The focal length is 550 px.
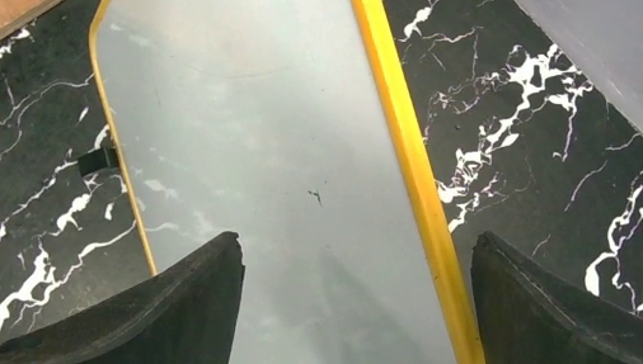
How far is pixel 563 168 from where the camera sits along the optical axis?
417mm

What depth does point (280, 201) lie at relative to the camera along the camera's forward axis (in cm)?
18.6

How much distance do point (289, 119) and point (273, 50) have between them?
22mm

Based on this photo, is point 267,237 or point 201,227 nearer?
point 267,237

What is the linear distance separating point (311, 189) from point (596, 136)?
0.339 metres

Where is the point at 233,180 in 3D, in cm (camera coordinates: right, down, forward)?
(-3.3, -0.1, 21.5)

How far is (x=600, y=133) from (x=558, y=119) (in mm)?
37

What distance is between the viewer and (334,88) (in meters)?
0.146

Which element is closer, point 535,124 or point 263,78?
point 263,78

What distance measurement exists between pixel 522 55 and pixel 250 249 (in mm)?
302

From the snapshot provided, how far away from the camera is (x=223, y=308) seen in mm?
127

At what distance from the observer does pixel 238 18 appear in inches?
7.24

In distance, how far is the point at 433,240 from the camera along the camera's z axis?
0.127 metres

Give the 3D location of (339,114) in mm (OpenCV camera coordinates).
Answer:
(5, -18, 146)

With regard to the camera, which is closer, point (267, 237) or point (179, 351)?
point (179, 351)

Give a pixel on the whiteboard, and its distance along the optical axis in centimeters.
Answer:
[256, 112], 18.7 centimeters

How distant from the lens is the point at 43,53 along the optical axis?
38.8cm

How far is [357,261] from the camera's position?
154 millimetres
